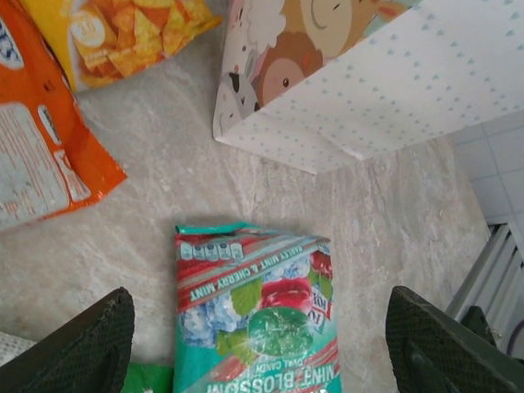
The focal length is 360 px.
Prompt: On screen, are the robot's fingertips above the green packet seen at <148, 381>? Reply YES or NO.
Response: YES.

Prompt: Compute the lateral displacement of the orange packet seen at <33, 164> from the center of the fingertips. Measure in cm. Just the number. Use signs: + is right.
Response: -11.3

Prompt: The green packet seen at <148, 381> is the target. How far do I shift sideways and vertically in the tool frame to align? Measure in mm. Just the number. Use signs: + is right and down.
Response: (-59, 111)

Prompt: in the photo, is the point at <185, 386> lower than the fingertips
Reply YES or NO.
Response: YES.

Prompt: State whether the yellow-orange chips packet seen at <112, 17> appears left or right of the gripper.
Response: left

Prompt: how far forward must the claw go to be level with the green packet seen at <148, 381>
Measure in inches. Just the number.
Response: 2.1

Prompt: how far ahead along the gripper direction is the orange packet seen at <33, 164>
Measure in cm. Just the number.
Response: 9.4

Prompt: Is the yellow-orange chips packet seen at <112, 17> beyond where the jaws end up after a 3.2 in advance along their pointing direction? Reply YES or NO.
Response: YES.

